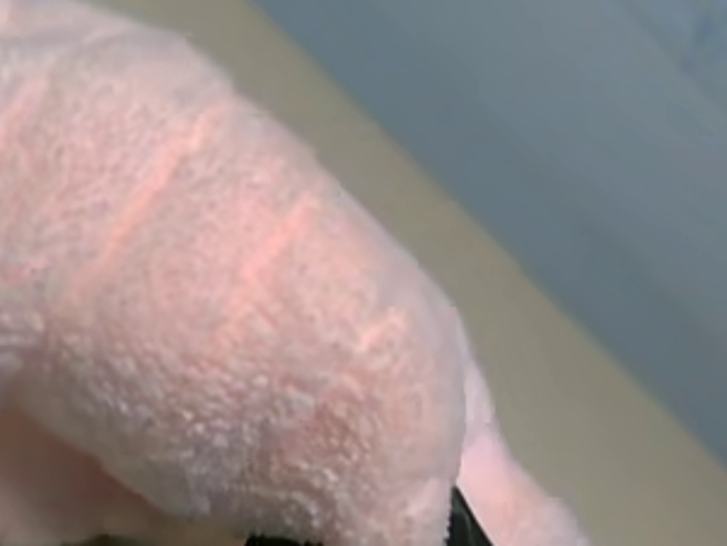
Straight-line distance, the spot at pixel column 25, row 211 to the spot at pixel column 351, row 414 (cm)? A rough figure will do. Approximately 4 cm.
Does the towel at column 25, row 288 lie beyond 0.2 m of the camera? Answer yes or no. no
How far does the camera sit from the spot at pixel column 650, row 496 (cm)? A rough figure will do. 74 cm.
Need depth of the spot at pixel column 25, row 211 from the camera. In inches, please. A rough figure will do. Somewhere near 4 in.
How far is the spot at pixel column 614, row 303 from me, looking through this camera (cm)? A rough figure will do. Around 103 cm.
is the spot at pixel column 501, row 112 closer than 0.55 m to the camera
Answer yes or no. no
